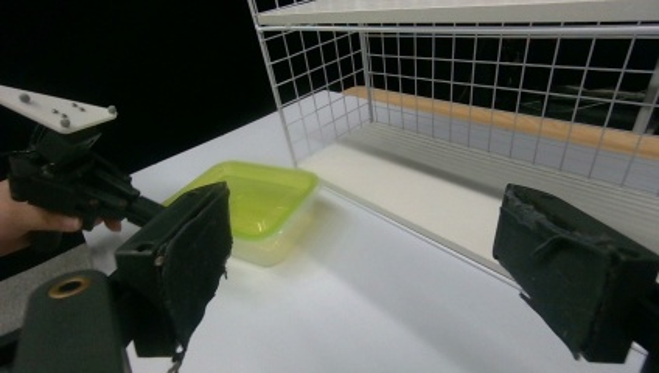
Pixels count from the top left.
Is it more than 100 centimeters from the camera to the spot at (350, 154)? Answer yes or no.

no

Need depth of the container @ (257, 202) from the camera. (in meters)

0.385

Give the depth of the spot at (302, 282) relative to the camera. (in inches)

12.0

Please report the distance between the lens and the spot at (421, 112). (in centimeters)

52.8

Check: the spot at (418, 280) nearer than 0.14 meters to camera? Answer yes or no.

no

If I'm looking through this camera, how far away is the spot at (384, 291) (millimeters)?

281

